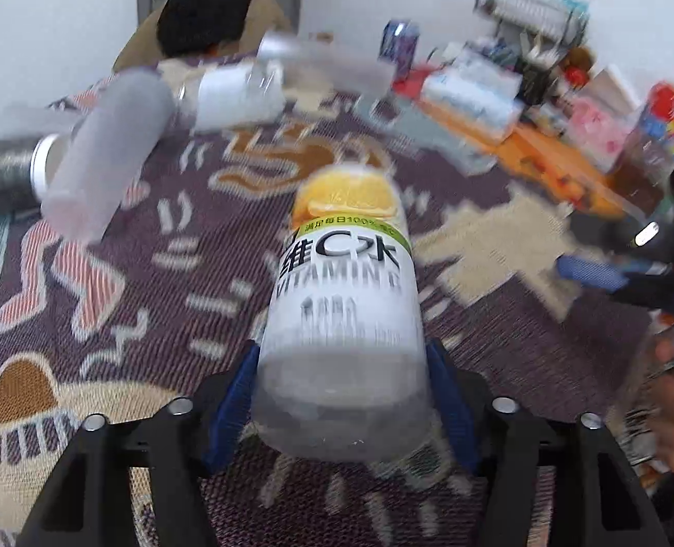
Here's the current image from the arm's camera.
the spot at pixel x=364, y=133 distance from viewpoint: 319 mm
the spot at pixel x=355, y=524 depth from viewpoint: 108 mm
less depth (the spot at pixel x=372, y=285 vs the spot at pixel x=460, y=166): The spot at pixel x=372, y=285
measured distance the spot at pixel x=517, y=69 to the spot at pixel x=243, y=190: 672 mm
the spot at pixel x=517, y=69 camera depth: 512 mm
